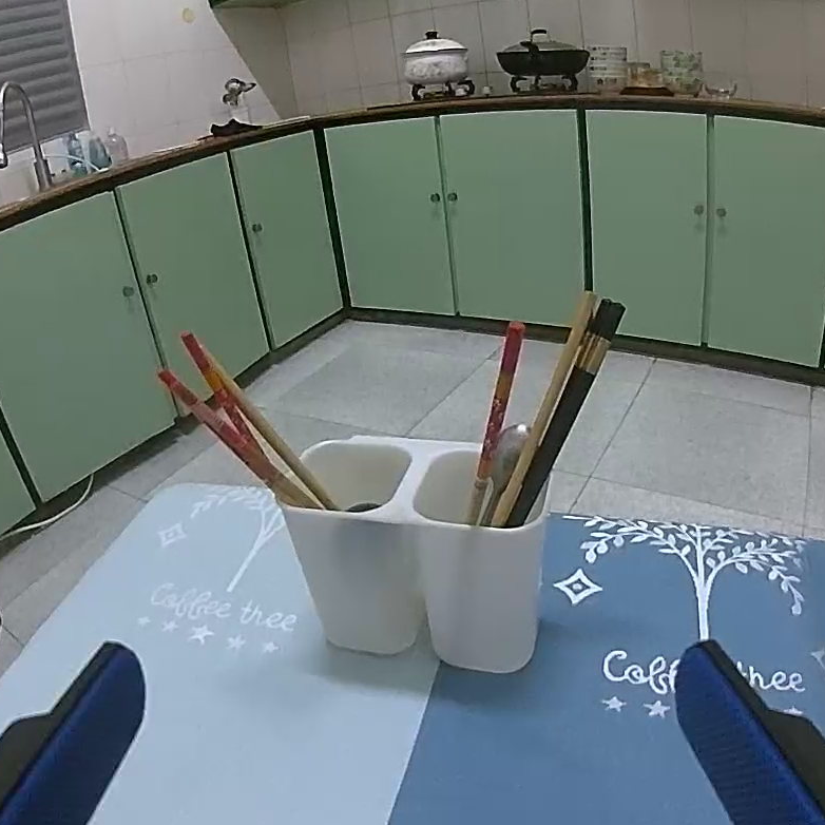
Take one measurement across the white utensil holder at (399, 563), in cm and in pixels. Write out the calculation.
Actual span ≈ 14.0 cm
Edge pixels: (294, 543), (540, 562)
Span in pixels = √((540 − 294)² + (562 − 543)²) = 247 px
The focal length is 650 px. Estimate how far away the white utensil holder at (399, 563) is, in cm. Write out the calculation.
Distance = focal length × actual span / span in pixels = 650 × 14.0 / 247 = 36.8 cm
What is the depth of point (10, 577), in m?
1.35
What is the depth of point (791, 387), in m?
1.63
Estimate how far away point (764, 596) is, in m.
0.40
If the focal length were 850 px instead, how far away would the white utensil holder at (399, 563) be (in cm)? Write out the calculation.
Distance = focal length × actual span / span in pixels = 850 × 14.0 / 247 = 48.2 cm
